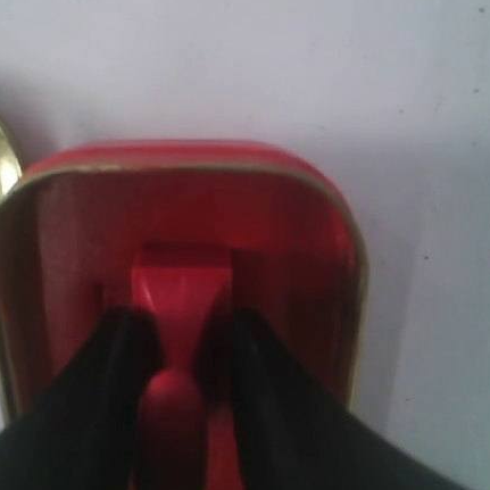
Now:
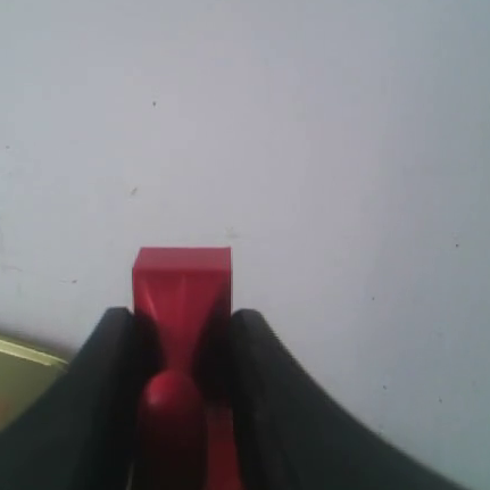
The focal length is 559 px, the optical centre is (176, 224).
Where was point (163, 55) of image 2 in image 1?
out of view
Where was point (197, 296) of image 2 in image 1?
moved
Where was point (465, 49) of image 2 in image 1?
out of view
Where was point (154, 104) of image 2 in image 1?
out of view
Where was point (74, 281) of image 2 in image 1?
out of view
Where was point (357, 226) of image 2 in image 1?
out of view
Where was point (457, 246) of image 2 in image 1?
out of view
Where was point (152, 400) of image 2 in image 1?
moved
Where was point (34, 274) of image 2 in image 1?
out of view
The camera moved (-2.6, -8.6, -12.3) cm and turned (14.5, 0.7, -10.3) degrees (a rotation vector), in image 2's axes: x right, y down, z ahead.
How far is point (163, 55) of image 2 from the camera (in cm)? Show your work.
Same point in image 1: out of view, so can't triangulate
Depth by eye: about 28.8 cm
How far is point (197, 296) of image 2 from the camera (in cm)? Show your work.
Same point in image 1: it moved, so can't triangulate
Depth by eye: about 10.7 cm
